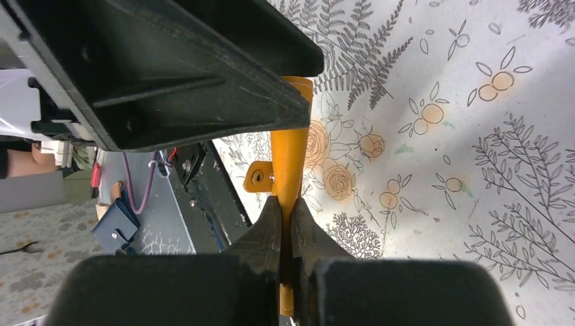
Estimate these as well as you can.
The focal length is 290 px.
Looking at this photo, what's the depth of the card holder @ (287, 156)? About 12.3 cm.
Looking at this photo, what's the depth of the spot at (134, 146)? About 12.1 cm.
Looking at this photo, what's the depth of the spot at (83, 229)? About 196.3 cm.
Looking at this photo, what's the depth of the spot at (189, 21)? About 9.5 cm.
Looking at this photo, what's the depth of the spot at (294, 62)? About 14.3 cm.
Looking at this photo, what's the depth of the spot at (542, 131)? About 13.8 cm.
